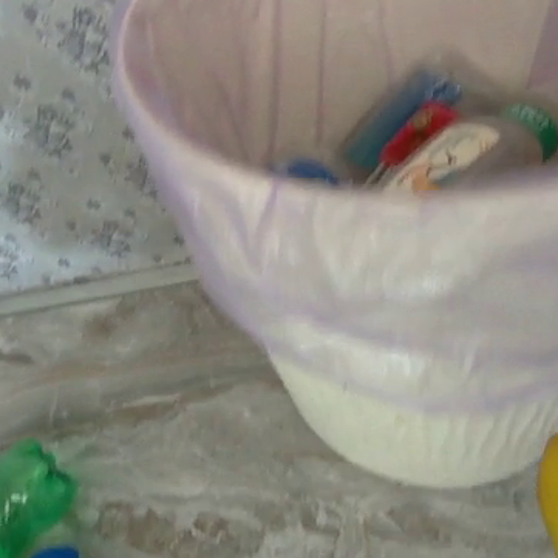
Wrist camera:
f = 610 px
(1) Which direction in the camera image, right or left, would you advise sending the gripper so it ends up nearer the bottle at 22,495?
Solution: left
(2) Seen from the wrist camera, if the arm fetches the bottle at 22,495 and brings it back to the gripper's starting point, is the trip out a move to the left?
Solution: yes
